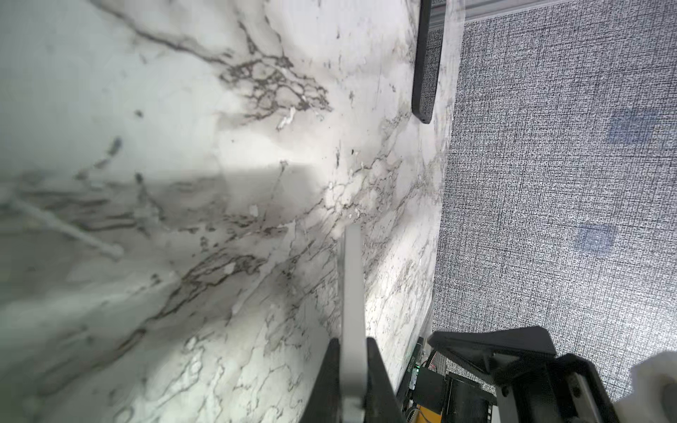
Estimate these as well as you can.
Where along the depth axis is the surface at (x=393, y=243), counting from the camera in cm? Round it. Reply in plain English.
The picture puts the surface at (x=393, y=243) at a depth of 29 centimeters.
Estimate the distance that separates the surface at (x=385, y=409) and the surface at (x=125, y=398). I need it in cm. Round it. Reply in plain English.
The distance separating the surface at (x=385, y=409) and the surface at (x=125, y=398) is roughly 8 centimeters.
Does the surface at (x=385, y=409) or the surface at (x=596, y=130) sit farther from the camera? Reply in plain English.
Ranking the surface at (x=385, y=409) and the surface at (x=596, y=130) by depth, the farther comes out as the surface at (x=596, y=130).
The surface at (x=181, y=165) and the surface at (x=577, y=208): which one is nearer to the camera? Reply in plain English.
Comparing the surface at (x=181, y=165) with the surface at (x=577, y=208), the nearer to the camera is the surface at (x=181, y=165).
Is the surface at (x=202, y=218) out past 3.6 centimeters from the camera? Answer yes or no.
Yes
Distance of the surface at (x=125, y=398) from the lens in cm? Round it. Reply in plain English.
By my estimate, the surface at (x=125, y=398) is 7 centimeters from the camera.
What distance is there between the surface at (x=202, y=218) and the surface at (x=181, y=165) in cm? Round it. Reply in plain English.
The surface at (x=202, y=218) and the surface at (x=181, y=165) sit about 2 centimeters from each other.
